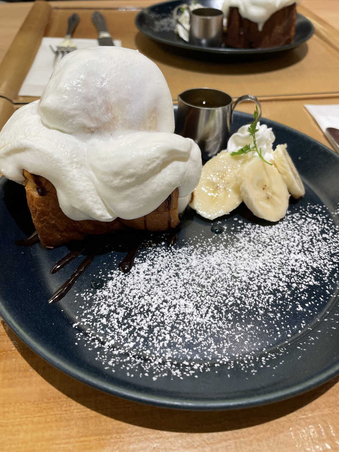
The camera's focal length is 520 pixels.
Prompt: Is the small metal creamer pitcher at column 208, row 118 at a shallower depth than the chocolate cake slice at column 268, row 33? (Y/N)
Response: Y

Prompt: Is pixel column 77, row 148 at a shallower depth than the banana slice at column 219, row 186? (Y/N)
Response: Y

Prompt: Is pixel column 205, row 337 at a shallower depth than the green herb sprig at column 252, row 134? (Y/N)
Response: Y

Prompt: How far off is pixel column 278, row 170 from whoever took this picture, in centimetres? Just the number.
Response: 35

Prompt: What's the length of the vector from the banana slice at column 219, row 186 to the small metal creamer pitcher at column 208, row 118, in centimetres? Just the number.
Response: 5

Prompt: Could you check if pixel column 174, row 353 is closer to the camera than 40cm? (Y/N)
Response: Y

